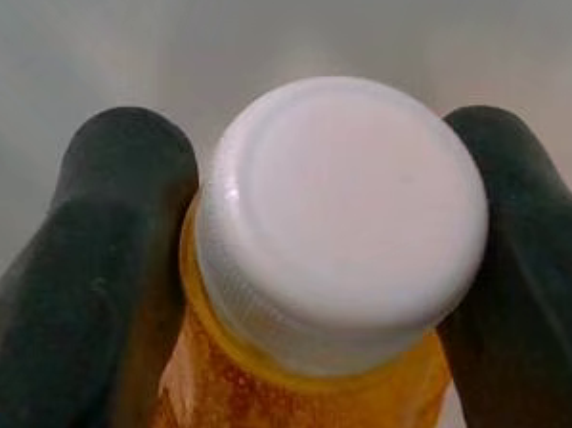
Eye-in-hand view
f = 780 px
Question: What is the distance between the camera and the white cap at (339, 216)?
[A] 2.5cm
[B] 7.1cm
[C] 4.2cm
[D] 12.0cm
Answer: B

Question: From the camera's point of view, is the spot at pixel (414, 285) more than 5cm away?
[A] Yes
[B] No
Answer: A

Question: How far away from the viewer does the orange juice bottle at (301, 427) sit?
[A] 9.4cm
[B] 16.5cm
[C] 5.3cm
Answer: A

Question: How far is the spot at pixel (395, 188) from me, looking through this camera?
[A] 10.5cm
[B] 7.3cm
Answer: B

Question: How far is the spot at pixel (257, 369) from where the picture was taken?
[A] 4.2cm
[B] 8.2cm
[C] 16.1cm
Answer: B

